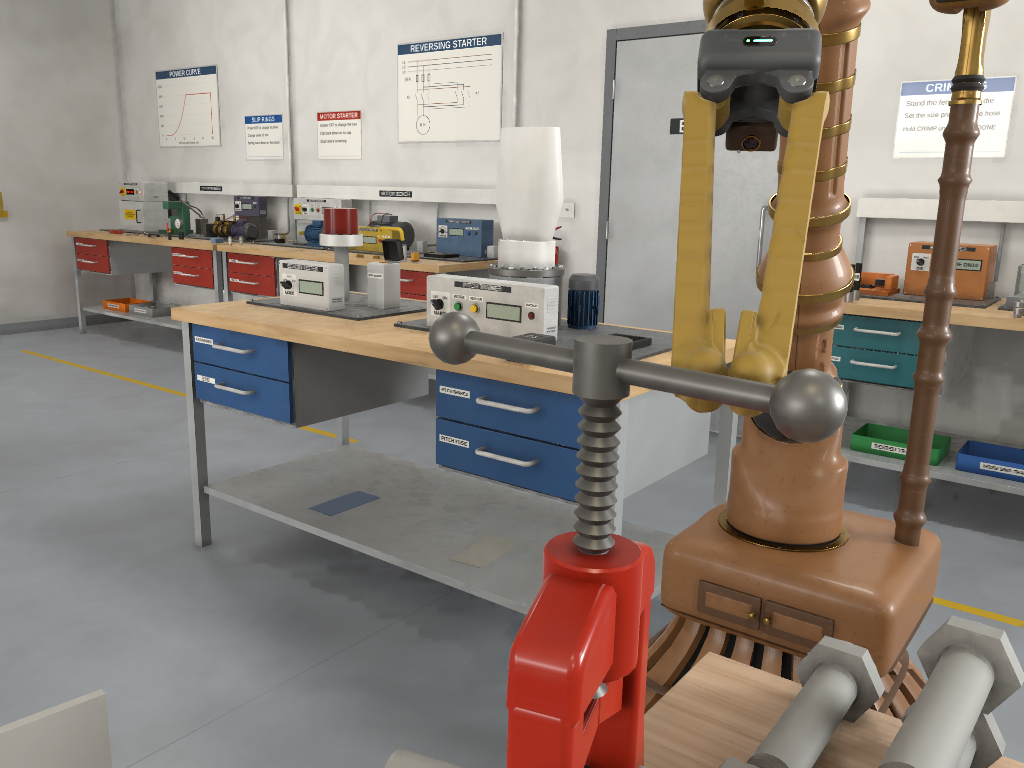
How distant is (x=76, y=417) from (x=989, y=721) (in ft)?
15.853

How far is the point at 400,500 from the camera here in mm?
2879

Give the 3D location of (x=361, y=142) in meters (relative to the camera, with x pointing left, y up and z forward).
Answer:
(1.029, 1.651, 5.833)

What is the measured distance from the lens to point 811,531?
1.340 metres

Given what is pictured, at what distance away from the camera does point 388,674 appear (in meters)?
2.252

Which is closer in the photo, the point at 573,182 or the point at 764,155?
the point at 764,155

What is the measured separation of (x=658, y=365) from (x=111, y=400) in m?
5.189

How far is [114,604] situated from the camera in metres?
2.591

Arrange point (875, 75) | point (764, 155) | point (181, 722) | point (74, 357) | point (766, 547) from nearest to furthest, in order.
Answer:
point (766, 547)
point (181, 722)
point (875, 75)
point (764, 155)
point (74, 357)

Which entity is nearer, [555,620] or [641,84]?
[555,620]

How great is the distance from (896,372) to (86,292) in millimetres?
6758

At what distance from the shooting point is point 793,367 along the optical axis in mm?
1317

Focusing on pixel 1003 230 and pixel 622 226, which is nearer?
pixel 1003 230

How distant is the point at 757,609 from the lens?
1.299 metres

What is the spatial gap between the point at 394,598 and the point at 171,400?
2935 millimetres

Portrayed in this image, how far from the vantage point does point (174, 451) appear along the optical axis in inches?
160.62

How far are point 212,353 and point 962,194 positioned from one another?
7.367 ft

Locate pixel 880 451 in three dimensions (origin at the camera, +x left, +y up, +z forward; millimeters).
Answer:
(-1513, -277, 3502)

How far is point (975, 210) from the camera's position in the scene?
3646mm

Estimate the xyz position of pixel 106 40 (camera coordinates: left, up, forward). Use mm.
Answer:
(3482, 2950, 7326)

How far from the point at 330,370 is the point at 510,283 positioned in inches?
28.70

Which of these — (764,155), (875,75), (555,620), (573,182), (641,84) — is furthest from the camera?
(573,182)

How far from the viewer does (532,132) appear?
2.418 meters
